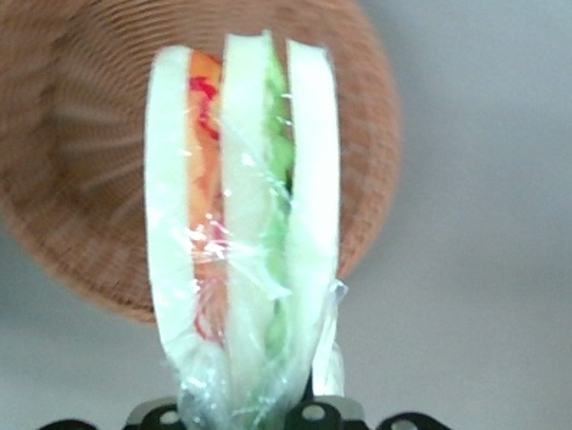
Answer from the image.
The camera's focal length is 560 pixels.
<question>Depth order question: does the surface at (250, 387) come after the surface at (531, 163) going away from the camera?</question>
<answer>no</answer>
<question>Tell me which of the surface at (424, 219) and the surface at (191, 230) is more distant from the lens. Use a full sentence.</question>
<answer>In terms of distance to the camera, between the surface at (424, 219) and the surface at (191, 230) the larger belongs to the surface at (424, 219).</answer>
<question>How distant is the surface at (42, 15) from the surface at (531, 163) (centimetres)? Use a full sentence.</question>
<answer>The vector from the surface at (531, 163) to the surface at (42, 15) has a length of 35.7cm.</answer>
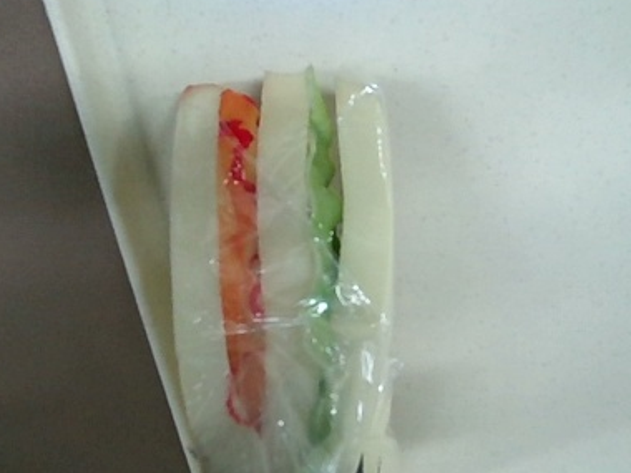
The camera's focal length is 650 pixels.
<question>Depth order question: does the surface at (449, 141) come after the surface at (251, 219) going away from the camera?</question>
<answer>yes</answer>
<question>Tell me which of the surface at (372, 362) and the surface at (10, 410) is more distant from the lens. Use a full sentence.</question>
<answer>In terms of distance to the camera, between the surface at (372, 362) and the surface at (10, 410) the larger belongs to the surface at (10, 410).</answer>
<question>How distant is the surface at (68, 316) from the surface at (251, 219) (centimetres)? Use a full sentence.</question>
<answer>The vector from the surface at (251, 219) to the surface at (68, 316) has a length of 7.8cm.</answer>
